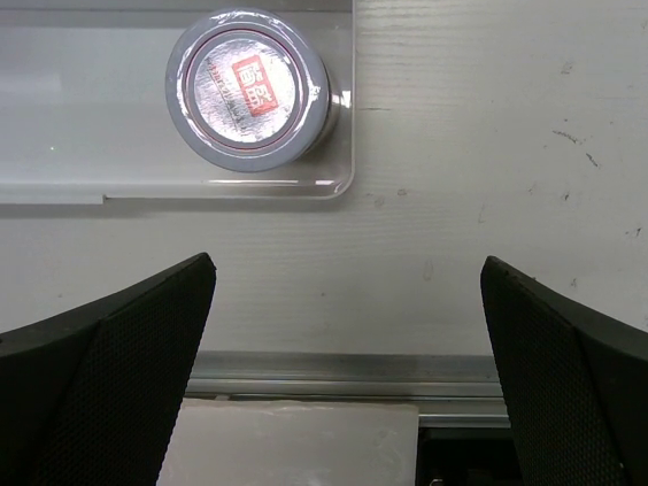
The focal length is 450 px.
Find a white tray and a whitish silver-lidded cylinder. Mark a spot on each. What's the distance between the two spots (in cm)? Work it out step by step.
White tray: at (95, 8), depth ≈ 25.0 cm
Whitish silver-lidded cylinder: at (248, 90), depth ≈ 16.8 cm
Offset in the image plane ≈ 12.9 cm
Depth offset = 25.0 - 16.8 = 8.2 cm
Straight-line distance = √(offset in the image plane² + depth offset²) = √(12.9² + 8.2²) = 15.3 cm
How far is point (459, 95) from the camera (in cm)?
26.3
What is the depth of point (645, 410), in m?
0.062
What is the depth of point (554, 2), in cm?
25.3
